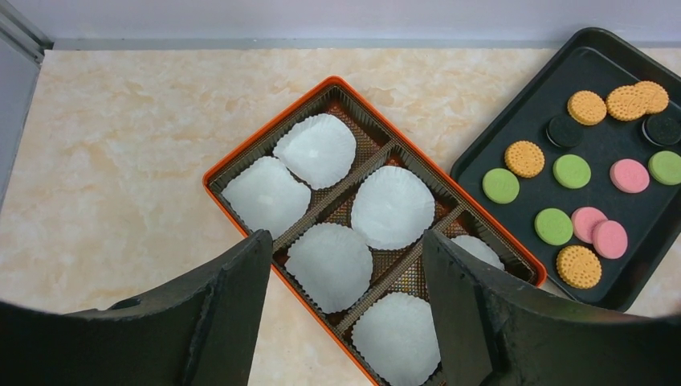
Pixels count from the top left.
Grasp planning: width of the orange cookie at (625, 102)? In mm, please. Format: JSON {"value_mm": 51}
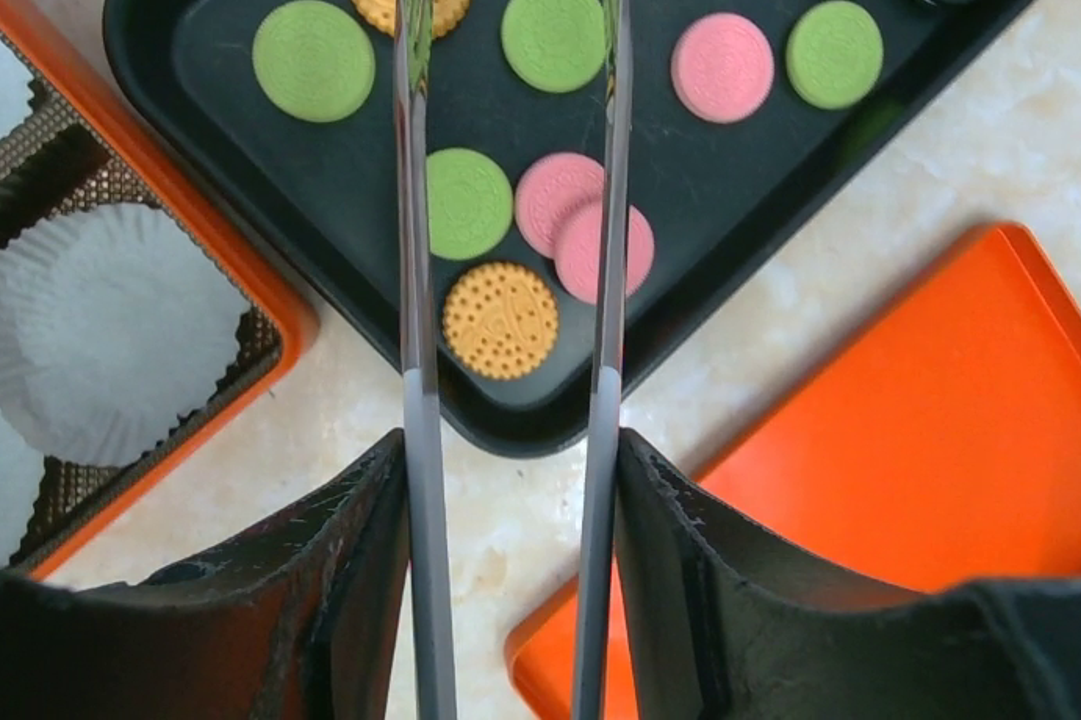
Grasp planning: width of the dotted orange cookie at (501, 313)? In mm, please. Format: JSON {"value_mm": 48}
